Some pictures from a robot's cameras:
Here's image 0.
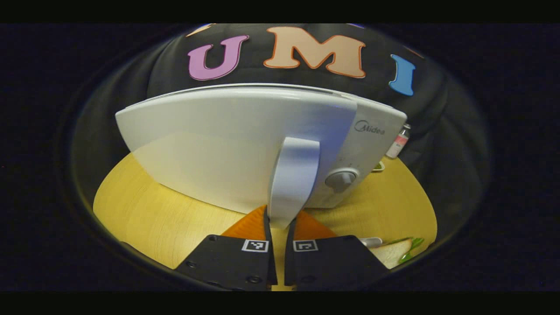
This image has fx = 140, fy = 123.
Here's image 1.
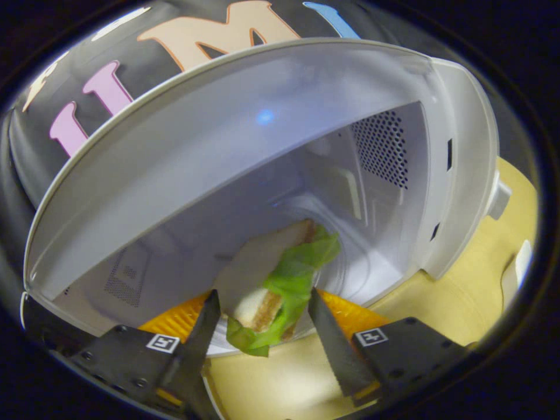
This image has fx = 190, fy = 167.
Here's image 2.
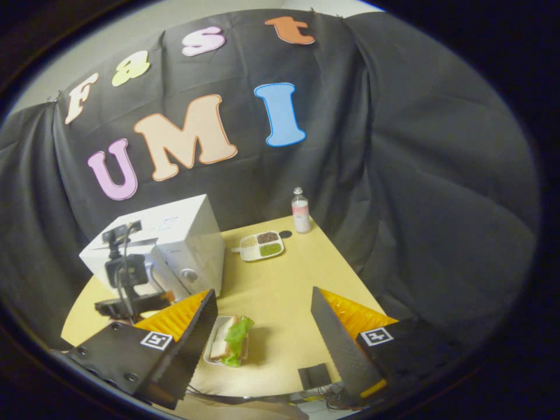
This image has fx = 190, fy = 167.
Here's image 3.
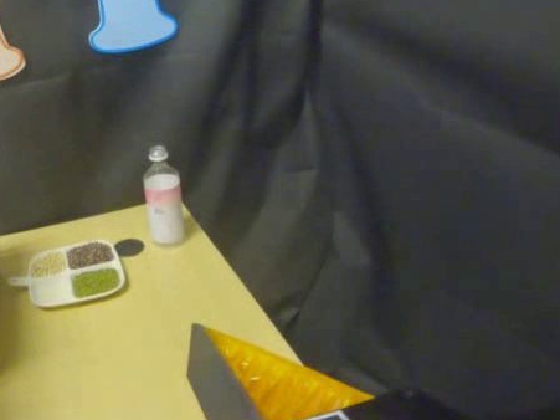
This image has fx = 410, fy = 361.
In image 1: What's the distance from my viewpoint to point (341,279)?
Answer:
18.2 cm
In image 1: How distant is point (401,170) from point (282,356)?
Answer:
24.9 cm
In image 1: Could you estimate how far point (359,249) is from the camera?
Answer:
20.0 cm
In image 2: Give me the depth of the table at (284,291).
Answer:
47.0 cm
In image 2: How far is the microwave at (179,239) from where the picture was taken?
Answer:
35.9 cm
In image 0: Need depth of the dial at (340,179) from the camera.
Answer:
14.3 cm
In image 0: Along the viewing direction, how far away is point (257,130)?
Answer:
8.8 cm
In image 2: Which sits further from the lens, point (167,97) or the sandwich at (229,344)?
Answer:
point (167,97)
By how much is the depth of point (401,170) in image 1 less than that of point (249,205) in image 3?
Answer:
86.3 cm
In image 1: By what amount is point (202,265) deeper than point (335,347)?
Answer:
20.2 cm
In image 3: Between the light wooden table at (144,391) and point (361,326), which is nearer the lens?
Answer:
the light wooden table at (144,391)
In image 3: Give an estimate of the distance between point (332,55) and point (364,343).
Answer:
83.6 cm
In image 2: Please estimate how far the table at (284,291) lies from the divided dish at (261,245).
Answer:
25.1 cm
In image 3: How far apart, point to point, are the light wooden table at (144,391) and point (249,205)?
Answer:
60.3 cm
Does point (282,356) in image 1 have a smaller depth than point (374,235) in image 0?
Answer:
yep
